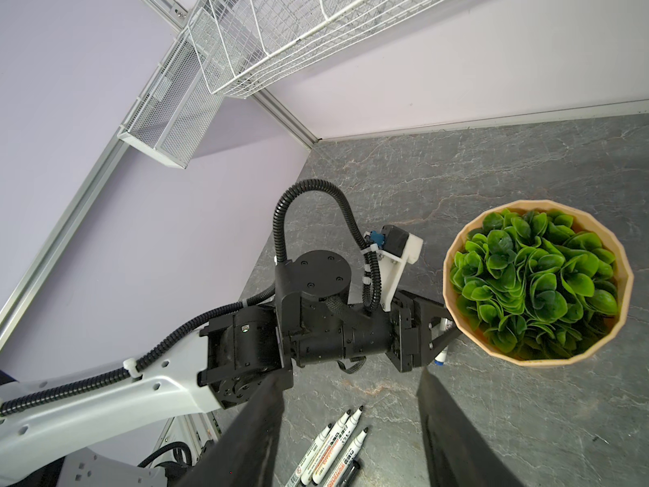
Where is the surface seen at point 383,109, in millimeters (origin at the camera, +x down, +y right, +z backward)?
(-275, 130, -579)

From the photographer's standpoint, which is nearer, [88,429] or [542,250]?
[542,250]

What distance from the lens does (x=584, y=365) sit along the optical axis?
25.5 cm

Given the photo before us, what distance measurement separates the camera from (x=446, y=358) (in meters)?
0.350

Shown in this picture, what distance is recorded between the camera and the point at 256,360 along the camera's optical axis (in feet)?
0.831

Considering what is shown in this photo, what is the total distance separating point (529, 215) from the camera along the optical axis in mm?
234

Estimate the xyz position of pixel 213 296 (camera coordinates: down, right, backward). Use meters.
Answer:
(0.130, -0.293, -0.772)

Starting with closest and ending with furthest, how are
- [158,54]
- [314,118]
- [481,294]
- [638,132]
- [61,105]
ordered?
[481,294]
[638,132]
[61,105]
[158,54]
[314,118]

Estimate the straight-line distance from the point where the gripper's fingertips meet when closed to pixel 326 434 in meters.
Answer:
0.401

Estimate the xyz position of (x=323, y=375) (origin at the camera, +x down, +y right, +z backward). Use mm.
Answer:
(213, 1, -482)

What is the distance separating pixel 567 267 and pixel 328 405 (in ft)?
1.269

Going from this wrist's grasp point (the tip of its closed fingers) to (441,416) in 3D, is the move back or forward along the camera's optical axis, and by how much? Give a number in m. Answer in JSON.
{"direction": "back", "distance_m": 0.023}

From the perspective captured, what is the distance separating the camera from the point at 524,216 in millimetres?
237

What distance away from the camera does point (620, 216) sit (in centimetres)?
27.2

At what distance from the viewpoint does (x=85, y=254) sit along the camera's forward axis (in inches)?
24.46

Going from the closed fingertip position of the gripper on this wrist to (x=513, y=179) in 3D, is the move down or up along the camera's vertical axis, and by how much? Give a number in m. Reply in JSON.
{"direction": "up", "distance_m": 0.135}

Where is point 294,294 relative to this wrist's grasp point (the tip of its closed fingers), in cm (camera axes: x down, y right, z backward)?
(-0.7, -3.2, -14.1)

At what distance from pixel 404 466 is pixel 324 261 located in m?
0.275

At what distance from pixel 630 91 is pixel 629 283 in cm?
28.7

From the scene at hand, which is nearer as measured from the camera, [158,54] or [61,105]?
[61,105]

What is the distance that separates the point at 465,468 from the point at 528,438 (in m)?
0.309

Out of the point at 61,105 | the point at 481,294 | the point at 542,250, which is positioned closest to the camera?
the point at 542,250

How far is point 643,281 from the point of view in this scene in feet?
0.798

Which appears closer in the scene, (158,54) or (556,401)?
(556,401)

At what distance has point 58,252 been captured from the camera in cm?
58.0

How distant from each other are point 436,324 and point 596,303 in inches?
5.65

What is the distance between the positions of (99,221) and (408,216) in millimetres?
640
